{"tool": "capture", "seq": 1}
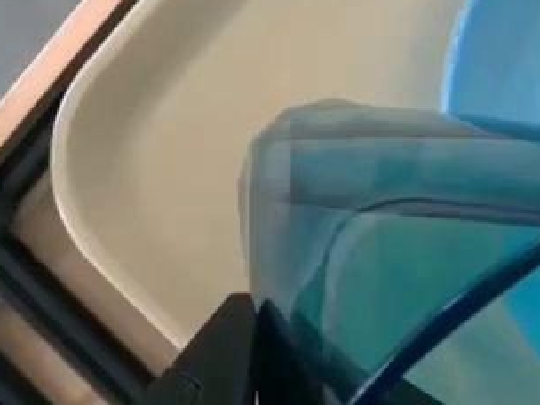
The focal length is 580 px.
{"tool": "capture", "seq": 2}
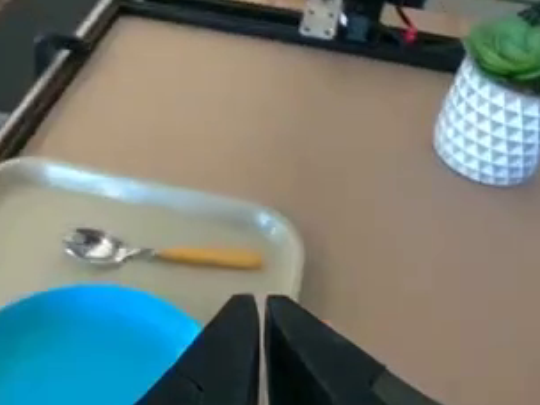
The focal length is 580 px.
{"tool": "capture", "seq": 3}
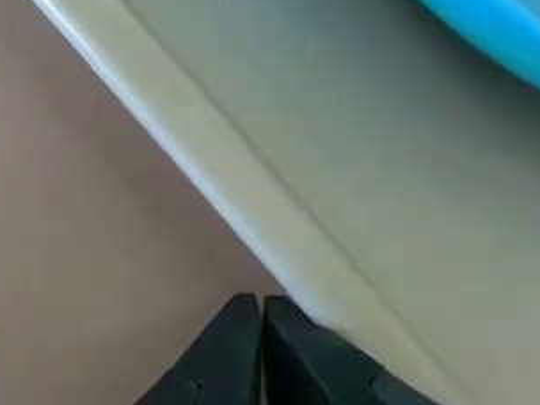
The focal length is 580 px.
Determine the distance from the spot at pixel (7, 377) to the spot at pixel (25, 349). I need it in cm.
0.6 centimeters

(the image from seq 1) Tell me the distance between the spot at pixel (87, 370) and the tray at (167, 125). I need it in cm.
14.1 centimeters

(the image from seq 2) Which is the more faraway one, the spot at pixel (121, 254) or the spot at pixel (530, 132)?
the spot at pixel (530, 132)

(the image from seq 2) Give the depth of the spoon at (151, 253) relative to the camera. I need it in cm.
56.4 centimeters

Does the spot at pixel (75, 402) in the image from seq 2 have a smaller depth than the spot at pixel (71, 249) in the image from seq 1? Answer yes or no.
no

